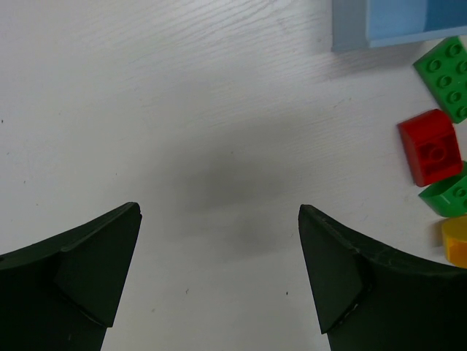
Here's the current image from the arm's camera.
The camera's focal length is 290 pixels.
Tell me: right or left, which direction moves the gripper toward the light blue bin at (363, 23)? Answer in JSON. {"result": "right"}
are my fingertips left of the green brick at (441, 69)? Answer in JSON. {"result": true}
Horizontally in the frame, is the red lego at (428, 133) to the right or left of the hand? Answer in JSON. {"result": "right"}
Assuming the light blue bin at (363, 23) stays put, should the red lego at (428, 133) be carried down or up in the picture to reach it? Answer in JSON. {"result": "up"}
In the camera image, is the green brick at (441, 69) up or down from the red lego at (428, 133)? Answer in JSON. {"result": "up"}
